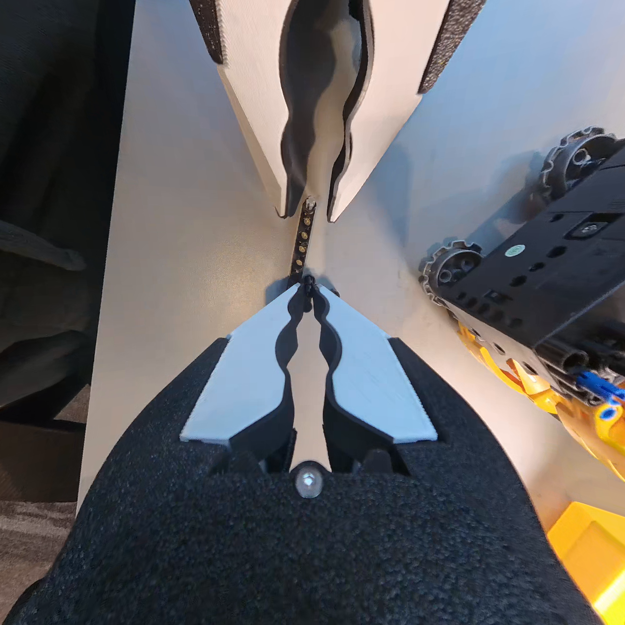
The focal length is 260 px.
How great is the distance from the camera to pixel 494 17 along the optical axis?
0.14 metres

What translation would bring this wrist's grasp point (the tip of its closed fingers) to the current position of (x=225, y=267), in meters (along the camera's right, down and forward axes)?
(-0.054, -0.013, 0.010)

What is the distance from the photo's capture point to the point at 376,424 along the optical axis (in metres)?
0.07

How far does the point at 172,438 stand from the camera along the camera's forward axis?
0.206 ft

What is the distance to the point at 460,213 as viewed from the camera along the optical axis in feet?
0.53

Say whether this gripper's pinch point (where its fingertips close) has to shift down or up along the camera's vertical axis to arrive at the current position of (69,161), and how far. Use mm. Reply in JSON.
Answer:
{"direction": "up", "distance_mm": 63}

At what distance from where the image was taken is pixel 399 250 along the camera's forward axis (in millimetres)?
164

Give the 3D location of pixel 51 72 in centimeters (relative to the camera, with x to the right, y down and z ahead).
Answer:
(-11.5, -10.5, 11.5)

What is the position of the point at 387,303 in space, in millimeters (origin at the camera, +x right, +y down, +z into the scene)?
(49, -6, 173)

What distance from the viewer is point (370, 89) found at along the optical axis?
92 mm

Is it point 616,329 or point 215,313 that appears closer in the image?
point 616,329

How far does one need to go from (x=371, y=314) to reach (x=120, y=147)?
173 millimetres

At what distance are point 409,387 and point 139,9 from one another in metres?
0.21

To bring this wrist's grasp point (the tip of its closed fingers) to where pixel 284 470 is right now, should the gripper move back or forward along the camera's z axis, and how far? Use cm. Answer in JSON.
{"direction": "forward", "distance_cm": 4.1}

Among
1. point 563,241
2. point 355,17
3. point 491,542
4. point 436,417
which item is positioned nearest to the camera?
point 491,542

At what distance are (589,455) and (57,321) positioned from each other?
395 mm

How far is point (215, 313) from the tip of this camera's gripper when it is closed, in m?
0.07

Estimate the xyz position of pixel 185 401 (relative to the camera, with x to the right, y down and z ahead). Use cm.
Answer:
(-3.5, 2.4, 7.2)

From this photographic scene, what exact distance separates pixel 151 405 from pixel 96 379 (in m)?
0.15

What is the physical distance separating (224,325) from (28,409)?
0.892 ft

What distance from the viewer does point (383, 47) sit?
83 millimetres

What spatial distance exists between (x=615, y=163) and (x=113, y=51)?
0.24 meters

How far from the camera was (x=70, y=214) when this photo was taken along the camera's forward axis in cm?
14.2

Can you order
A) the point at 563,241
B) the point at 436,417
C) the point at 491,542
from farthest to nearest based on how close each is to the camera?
1. the point at 563,241
2. the point at 436,417
3. the point at 491,542

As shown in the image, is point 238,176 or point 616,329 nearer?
point 616,329

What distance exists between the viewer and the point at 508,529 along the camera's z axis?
0.160 feet
